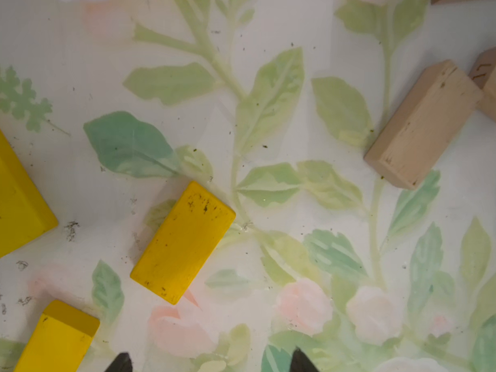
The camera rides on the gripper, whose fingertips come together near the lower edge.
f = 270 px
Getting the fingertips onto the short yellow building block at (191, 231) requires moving 1.2 cm to the left, 1.5 cm up and 6.3 cm forward.
